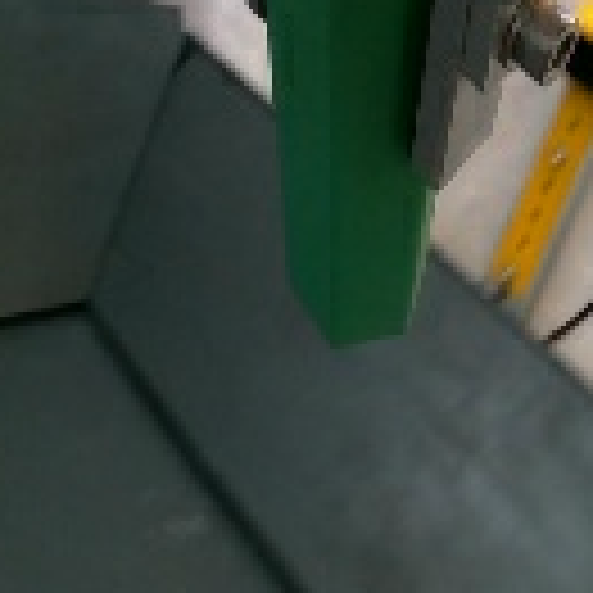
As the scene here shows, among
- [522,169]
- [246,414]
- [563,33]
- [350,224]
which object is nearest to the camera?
[563,33]

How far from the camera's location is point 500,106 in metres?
0.59

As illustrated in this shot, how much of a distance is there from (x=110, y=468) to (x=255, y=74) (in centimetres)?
36.1

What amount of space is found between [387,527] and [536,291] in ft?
0.68

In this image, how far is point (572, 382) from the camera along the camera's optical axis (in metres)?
0.48

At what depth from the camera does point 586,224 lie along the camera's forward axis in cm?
56.5

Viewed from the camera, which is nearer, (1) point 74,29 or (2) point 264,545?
(2) point 264,545

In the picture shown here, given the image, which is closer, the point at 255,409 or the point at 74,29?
the point at 255,409

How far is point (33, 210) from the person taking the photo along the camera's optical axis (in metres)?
0.55

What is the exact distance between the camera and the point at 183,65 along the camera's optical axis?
66.5 cm

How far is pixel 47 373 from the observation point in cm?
51.8

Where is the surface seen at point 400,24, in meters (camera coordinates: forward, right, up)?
(0.118, 0.018, 0.035)

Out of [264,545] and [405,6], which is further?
[264,545]

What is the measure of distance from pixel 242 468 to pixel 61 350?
6.12 inches

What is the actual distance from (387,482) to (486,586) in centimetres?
7.8

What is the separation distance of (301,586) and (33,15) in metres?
0.38

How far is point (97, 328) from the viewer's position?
1.881 feet

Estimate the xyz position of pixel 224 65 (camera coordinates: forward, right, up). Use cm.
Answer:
(66.1, -6.8, 16.4)

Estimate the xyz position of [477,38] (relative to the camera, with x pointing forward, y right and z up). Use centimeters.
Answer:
(11.2, 2.9, 3.1)

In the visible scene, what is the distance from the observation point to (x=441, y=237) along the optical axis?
0.62 meters

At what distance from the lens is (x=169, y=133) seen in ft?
2.07

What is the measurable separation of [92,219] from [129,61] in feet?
0.38

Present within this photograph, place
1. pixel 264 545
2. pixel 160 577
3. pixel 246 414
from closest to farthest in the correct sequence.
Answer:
pixel 160 577
pixel 264 545
pixel 246 414
